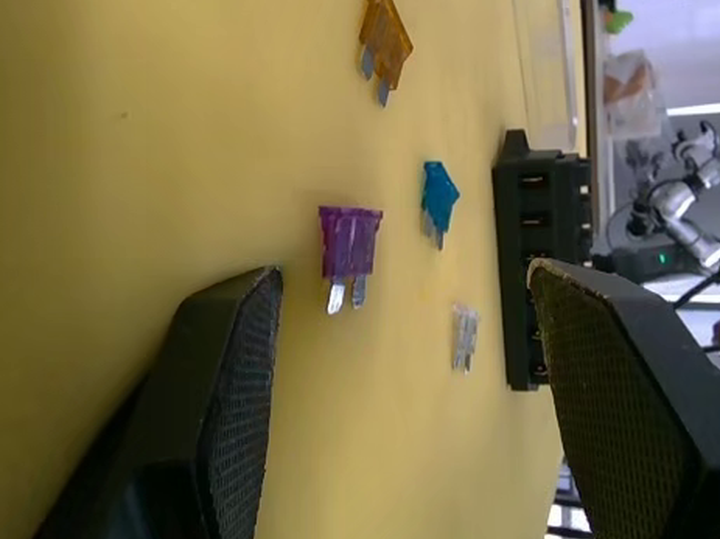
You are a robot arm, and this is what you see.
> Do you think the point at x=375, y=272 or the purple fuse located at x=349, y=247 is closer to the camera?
The purple fuse located at x=349, y=247
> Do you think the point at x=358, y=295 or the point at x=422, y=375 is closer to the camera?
The point at x=358, y=295
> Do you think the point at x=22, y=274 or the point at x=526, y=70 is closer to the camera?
The point at x=22, y=274
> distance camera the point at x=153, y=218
About 7 centimetres
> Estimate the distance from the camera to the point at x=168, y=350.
About 7 centimetres
